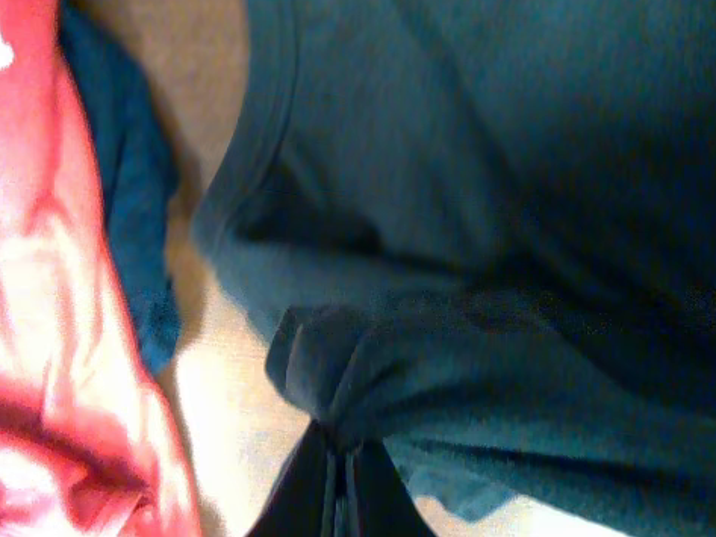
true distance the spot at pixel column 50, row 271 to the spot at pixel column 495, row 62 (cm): 24.3
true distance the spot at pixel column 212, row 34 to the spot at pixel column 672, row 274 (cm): 24.9
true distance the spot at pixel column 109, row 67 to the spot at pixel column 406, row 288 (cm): 18.2
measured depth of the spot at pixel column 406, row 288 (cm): 24.0
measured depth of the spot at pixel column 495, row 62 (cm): 22.9
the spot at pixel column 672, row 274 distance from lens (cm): 22.9
